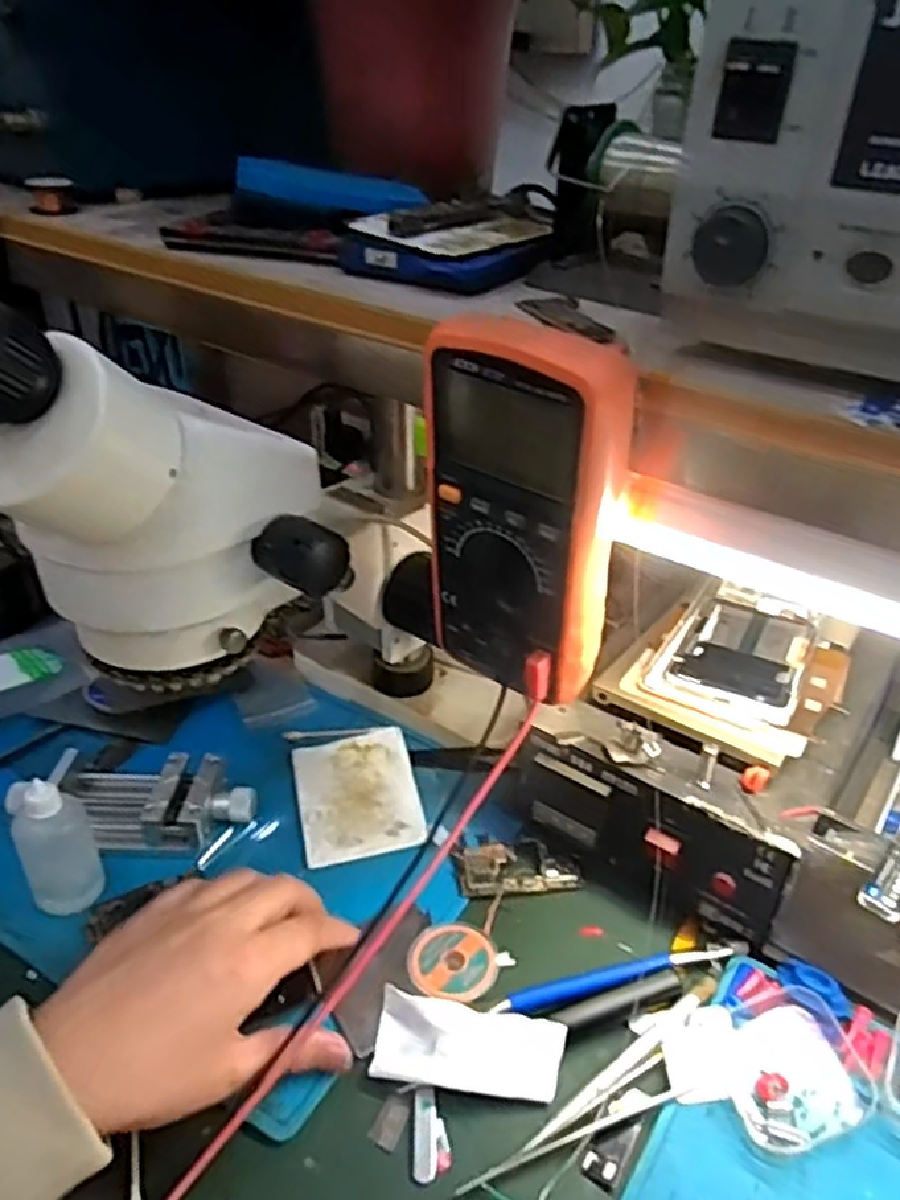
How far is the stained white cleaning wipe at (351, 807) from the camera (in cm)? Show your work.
Edges: (298, 812), (417, 784)
Real size ≈ 7.9 cm
Size in the image = sqrt((417 - 298)^2 + (812 - 784)^2) = 122 px
Focal length ≈ 850 px
Distance = focal length * real size / size in the image = 850 * 7.9 / 122 = 55.0 cm
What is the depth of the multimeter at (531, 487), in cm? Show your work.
Edges: (538, 324), (492, 680)
Real size ≈ 16.5 cm
Size in the image = sqrt((538 - 492)^2 + (680 - 324)^2) = 359 px
Distance = focal length * real size / size in the image = 850 * 16.5 / 359 = 39.1 cm
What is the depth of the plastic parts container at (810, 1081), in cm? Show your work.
Edges: (754, 1000), (826, 1143)
Real size ≈ 7.6 cm
Size in the image = sqrt((826 - 754)^2 + (1143 - 1000)^2) = 160 px
Distance = focal length * real size / size in the image = 850 * 7.6 / 160 = 40.4 cm
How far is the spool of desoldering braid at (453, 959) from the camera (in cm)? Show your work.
Edges: (406, 965), (498, 965)
Real size ≈ 4.8 cm
Size in the image = 498 - 406 = 92 px
Distance = focal length * real size / size in the image = 850 * 4.8 / 92 = 44.3 cm
